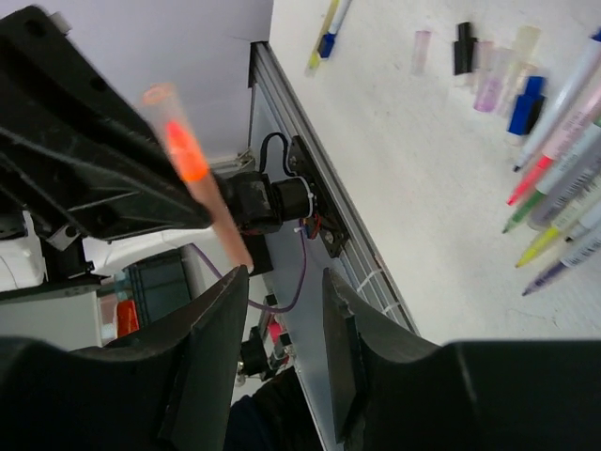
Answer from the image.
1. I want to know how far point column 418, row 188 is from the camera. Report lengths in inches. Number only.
13.6
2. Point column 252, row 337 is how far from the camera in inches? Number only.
47.3
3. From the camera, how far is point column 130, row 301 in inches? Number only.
97.9
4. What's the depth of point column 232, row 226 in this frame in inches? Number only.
7.2
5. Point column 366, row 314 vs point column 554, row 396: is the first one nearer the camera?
nope
